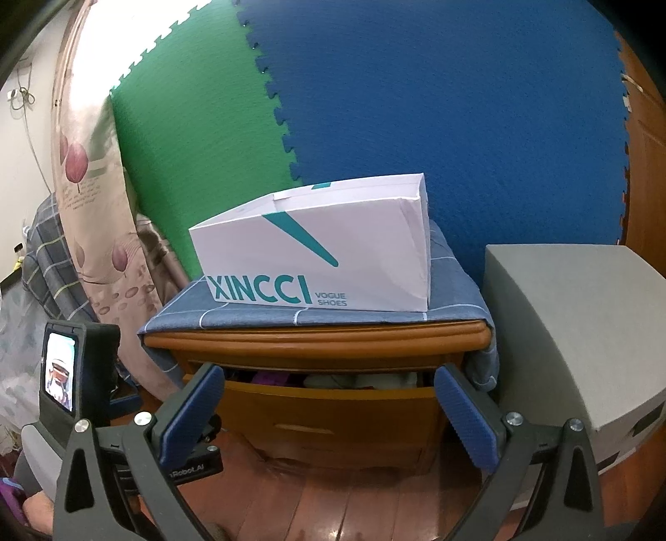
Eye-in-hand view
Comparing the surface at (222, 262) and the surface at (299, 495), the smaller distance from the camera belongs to the surface at (222, 262).
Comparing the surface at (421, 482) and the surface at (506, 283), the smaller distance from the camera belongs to the surface at (506, 283).
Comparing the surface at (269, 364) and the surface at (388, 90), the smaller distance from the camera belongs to the surface at (269, 364).
